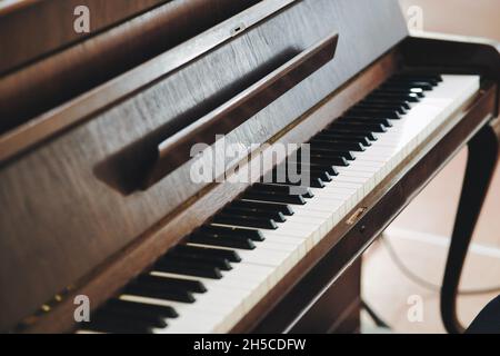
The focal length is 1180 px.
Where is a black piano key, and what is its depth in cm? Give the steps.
Position in the image: (140, 309)
Edge pixels: (105, 305), (178, 315)
Apparent size = √((178 − 105)² + (315 − 305)²) = 74 px
True size ≈ 8.9 cm
Distance = focal length × true size / apparent size = 1180 × 8.9 / 74 = 141.9 cm
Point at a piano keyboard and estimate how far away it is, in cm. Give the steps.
Position in the image: (283, 215)
Edge pixels: (80, 332), (477, 78)
Apparent size = √((477 − 80)² + (332 − 78)²) = 471 px
True size ≈ 64.5 cm
Distance = focal length × true size / apparent size = 1180 × 64.5 / 471 = 161.6 cm
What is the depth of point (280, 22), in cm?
187.2
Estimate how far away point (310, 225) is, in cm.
160.4
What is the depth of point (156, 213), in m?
1.541
